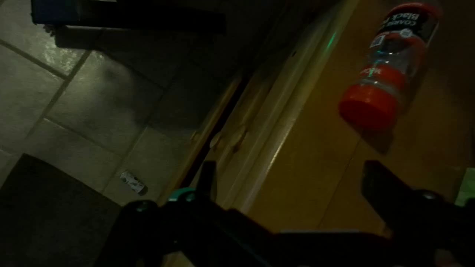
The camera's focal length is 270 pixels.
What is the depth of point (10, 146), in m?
0.922
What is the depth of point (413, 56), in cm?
26.7
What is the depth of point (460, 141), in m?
0.356
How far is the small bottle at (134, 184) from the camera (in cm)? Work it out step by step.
Real size ~ 11.5 cm
Edge pixels: (122, 173), (145, 193)
Size in the image = sqrt((145 - 122)**2 + (193 - 173)**2) = 30 px
Depth = focal length * real size / size in the image = 270 * 11.5 / 30 = 103.5 cm
